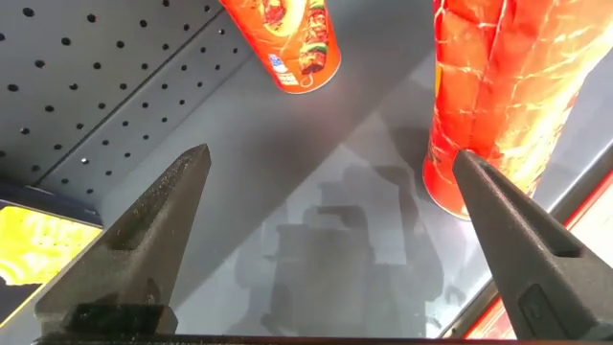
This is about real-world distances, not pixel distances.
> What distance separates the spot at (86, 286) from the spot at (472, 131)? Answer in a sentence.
The distance separating the spot at (86, 286) and the spot at (472, 131) is roughly 13.7 cm.
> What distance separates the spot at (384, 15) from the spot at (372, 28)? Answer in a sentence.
The distance separating the spot at (384, 15) and the spot at (372, 28) is roughly 2.0 cm.
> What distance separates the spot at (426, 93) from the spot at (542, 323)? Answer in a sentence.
The distance separating the spot at (426, 93) and the spot at (542, 323) is roughly 20.2 cm.
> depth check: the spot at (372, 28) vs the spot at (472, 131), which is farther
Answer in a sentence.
Of the spot at (372, 28) and the spot at (472, 131), the one with the larger depth is the spot at (372, 28).
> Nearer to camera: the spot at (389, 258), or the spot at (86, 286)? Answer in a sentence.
Of the spot at (389, 258) and the spot at (86, 286), nearest the camera position is the spot at (86, 286).
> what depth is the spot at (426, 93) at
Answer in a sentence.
The photo places the spot at (426, 93) at a depth of 24.6 cm.
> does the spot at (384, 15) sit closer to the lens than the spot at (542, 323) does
No.
